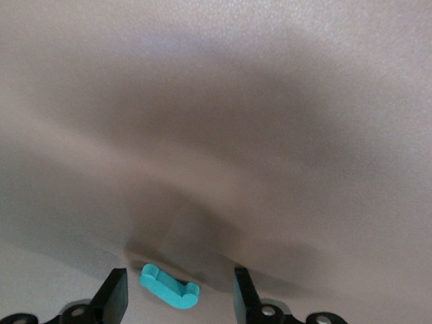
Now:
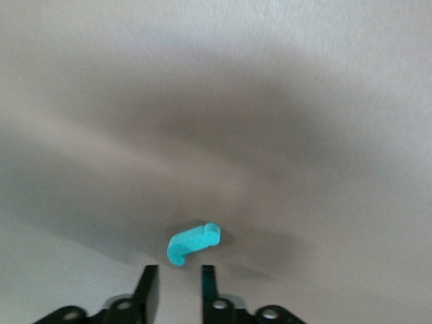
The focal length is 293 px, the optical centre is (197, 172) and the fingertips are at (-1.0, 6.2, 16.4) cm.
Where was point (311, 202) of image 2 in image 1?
[311, 204]
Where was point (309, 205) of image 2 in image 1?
[308, 208]
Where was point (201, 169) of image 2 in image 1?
[189, 169]
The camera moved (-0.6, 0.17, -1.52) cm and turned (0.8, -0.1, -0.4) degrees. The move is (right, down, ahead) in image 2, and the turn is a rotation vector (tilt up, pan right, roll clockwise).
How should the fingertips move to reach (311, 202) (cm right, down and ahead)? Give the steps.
In image 1: (311, 204)
Lens distortion: small
With the camera's turn undone = (311, 204) rotated by (-0.8, 0.1, 0.4) degrees = (312, 209)
Disparity in y = 209 - 202 = 7 px, too small to triangulate
Depth ~ 14.6 cm
Right of the camera = (x - centre x) * depth / focal length = (311 - 197) * 14.6 / 293 = 5.7 cm
Down from the camera = (y - centre y) * depth / focal length = (202 - 172) * 14.6 / 293 = 1.5 cm
Offset = (right, down, depth) - fingertips = (5.7, 1.5, 14.6) - (-1.0, 6.2, 16.4) = (6.7, -4.7, -1.8) cm
Is that point where the fingertips would close? no
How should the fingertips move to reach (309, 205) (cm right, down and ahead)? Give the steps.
In image 1: (308, 208)
Lens distortion: small
With the camera's turn undone = (308, 208) rotated by (-0.8, 0.1, 0.4) degrees = (309, 213)
Disparity in y = 213 - 205 = 8 px, too small to triangulate
Depth ~ 14.7 cm
Right of the camera = (x - centre x) * depth / focal length = (309 - 197) * 14.7 / 293 = 5.6 cm
Down from the camera = (y - centre y) * depth / focal length = (205 - 172) * 14.7 / 293 = 1.7 cm
Offset = (right, down, depth) - fingertips = (5.6, 1.7, 14.7) - (-1.0, 6.2, 16.4) = (6.6, -4.5, -1.7) cm
Is that point where the fingertips would close? no
